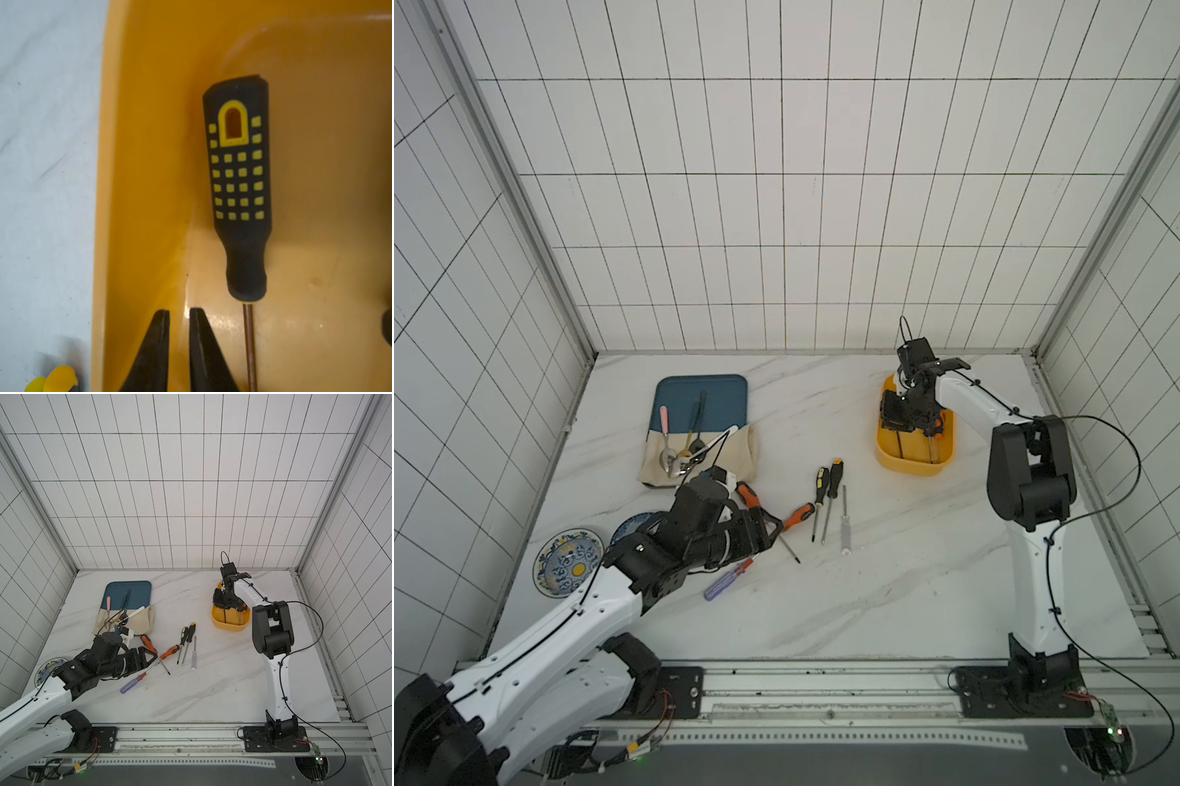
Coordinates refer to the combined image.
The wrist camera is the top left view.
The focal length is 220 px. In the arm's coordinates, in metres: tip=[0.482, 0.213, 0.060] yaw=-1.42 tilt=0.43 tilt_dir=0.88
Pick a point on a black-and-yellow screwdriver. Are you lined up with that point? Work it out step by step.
Black-and-yellow screwdriver: at (240, 177)
Going straight down, the gripper lands at: (199, 279)
Gap right in the image ~ 0.022 m
Gap up in the image ~ 0.058 m
Image right, in the arm's axes = (cos(yaw), sin(yaw)) = (cos(-1.42), sin(-1.42)) = (0.150, -0.989)
Image up, in the arm's axes = (-sin(yaw), cos(yaw)) = (0.989, 0.150)
Move = gap right * image right + gap up * image up = 0.022 * (0.150, -0.989) + 0.058 * (0.989, 0.150) = (0.061, -0.013) m
New position = tip + move = (0.482, 0.213) + (0.061, -0.013) = (0.543, 0.200) m
Distance to move = sqrt(0.061**2 + (-0.013)**2) = 0.062 m
Lined up (within 0.02 m)? 0.062 >= 0.02, so no
